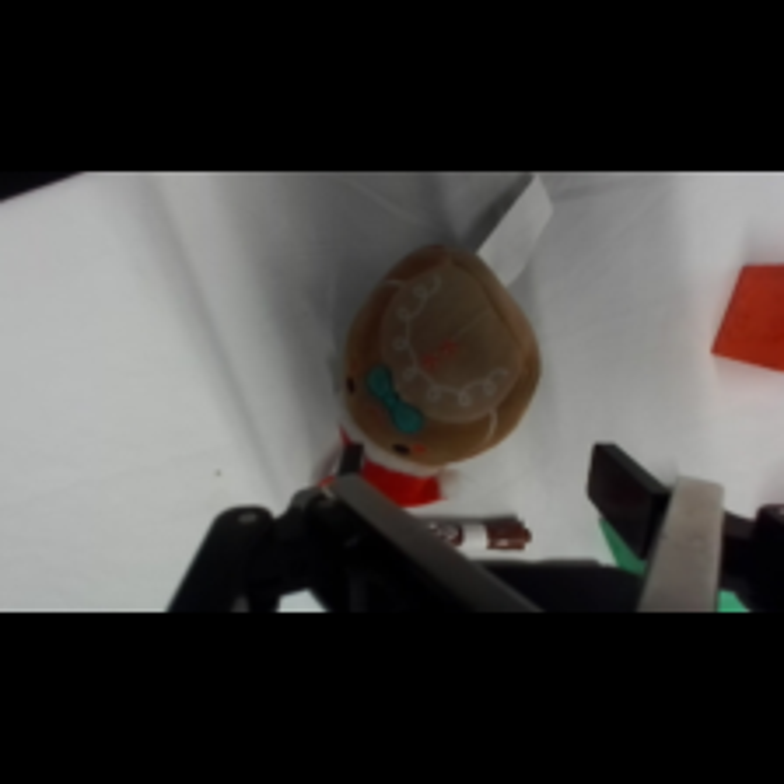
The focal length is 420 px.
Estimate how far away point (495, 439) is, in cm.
20.4
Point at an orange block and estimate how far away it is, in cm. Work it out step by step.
Pixel: (754, 330)
Endpoints: (749, 267), (749, 362)
Span in the image = 362 - 267 = 95 px
Real span: about 5.8 cm
Depth = focal length * real span / span in the image = 420 * 5.8 / 95 = 25.6 cm
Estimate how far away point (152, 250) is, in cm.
24.0
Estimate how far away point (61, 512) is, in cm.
27.9
